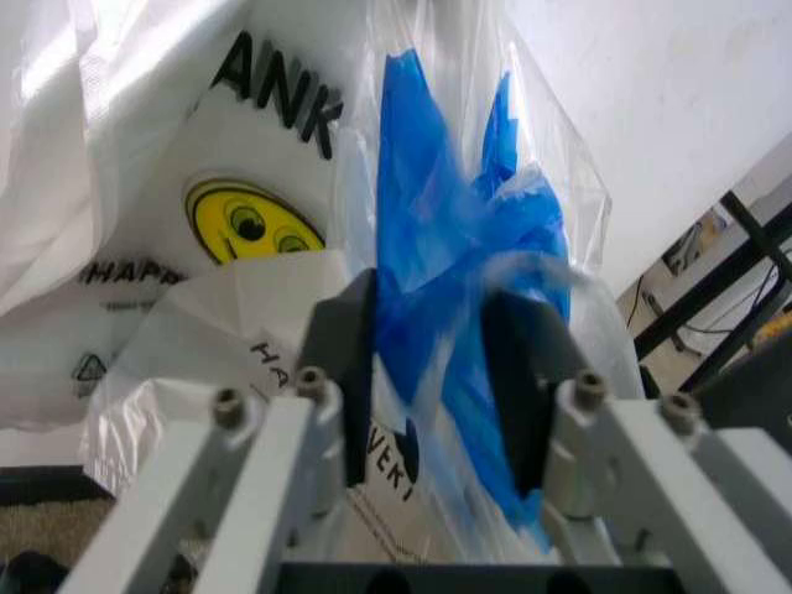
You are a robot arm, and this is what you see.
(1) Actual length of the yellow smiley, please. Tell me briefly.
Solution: Around 71 mm, longest side.
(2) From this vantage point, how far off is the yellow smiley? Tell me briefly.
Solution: About 276 mm.
